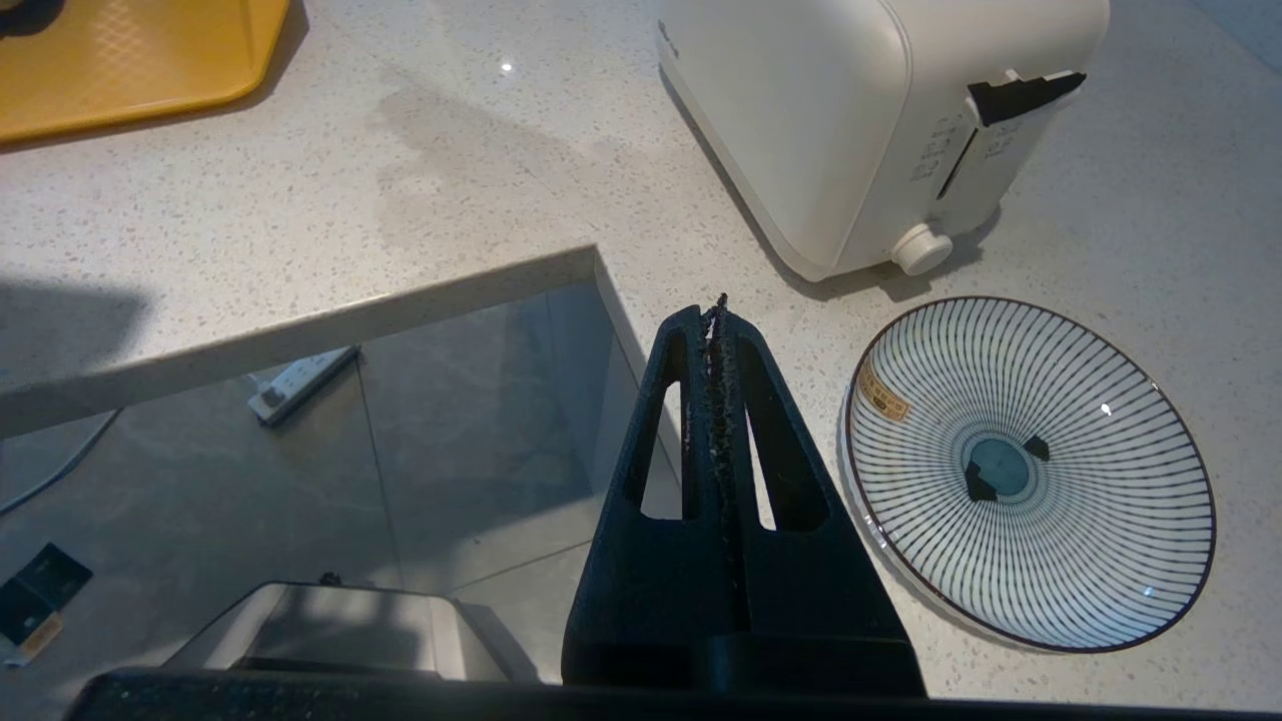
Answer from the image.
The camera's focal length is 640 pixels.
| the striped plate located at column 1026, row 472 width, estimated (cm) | 19.2 |
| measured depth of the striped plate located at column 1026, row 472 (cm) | 36.6 |
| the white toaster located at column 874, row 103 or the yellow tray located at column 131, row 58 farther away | yellow tray |
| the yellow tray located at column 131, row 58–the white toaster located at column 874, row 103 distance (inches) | 19.3 |
